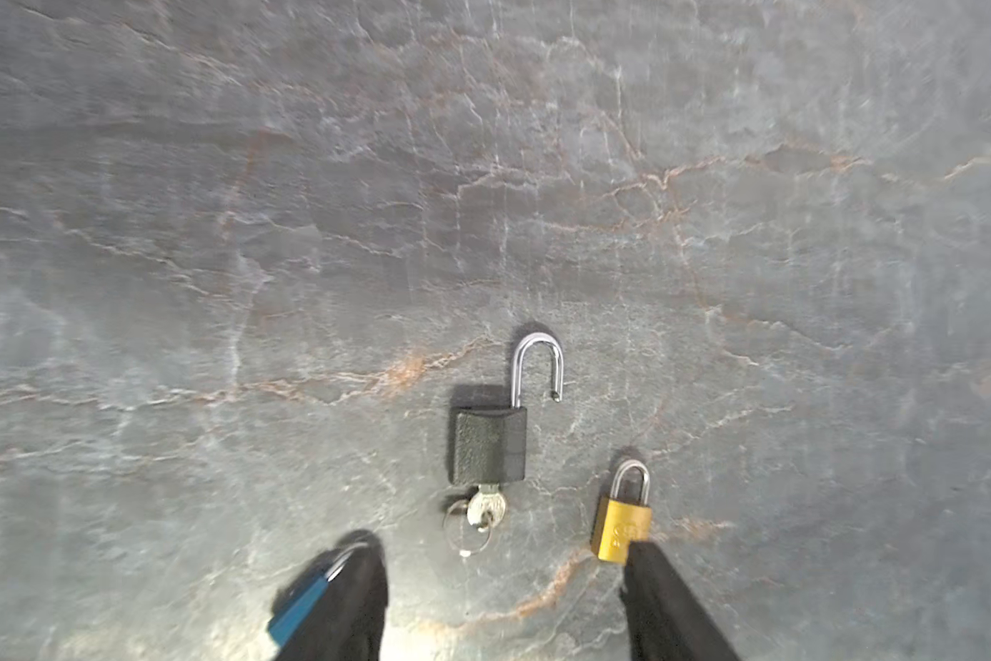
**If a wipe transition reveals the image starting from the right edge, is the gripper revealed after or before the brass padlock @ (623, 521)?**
after

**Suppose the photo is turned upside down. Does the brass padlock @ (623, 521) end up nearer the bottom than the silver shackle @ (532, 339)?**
no

